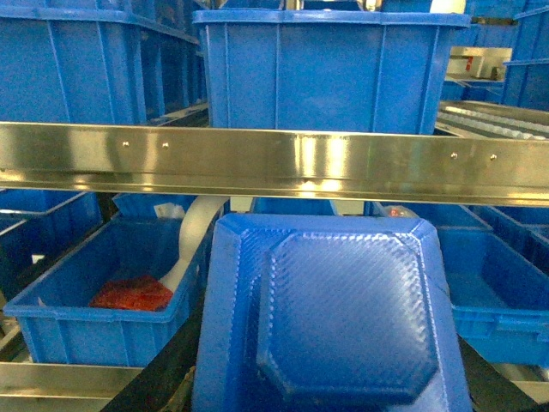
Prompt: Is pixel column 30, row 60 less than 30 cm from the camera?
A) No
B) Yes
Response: A)

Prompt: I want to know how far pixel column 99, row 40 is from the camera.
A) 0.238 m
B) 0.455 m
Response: B)

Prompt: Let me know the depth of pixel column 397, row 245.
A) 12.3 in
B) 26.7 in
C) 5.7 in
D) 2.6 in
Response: D)

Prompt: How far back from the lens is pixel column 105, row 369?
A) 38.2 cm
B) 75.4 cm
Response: B)

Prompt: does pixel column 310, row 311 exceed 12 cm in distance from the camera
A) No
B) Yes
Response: A)

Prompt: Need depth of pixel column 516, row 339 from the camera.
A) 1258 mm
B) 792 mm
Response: B)

